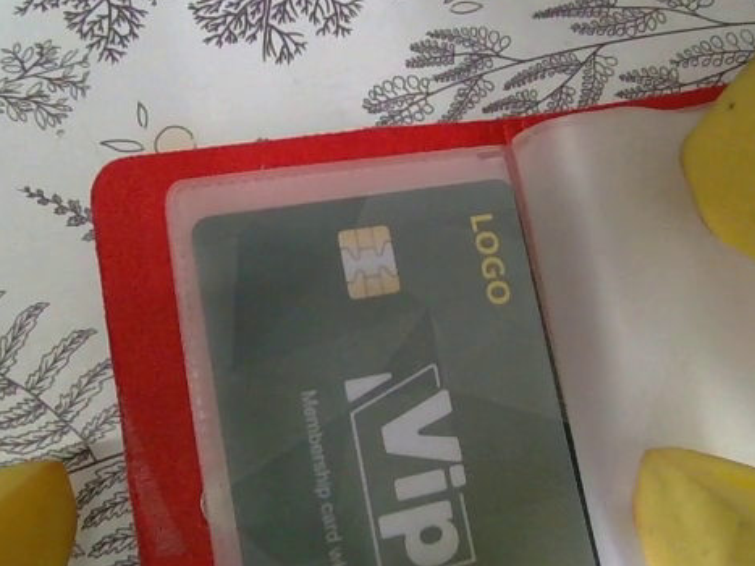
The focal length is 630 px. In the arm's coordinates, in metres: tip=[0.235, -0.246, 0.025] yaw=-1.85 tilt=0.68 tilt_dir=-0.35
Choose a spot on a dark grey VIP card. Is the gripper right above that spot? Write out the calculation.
Dark grey VIP card: at (382, 418)
Where the gripper would land: (350, 483)
Offset right in the picture: about 0.005 m
Offset up in the picture: about 0.010 m
Picture right, in the arm's axes = (cos(yaw), sin(yaw)) = (cos(-1.85), sin(-1.85)) = (-0.276, -0.961)
Picture up, in the arm's axes = (-sin(yaw), cos(yaw)) = (0.961, -0.276)
Move = offset right * picture right + offset up * picture up = 0.005 * (-0.276, -0.961) + 0.010 * (0.961, -0.276) = (0.008, -0.008) m
New position = tip + move = (0.235, -0.246) + (0.008, -0.008) = (0.243, -0.254) m
Length of the move = sqrt(0.008^2 + (-0.008)^2) = 0.011 m
Lined up (within 0.02 m)? 0.011 < 0.02, so yes
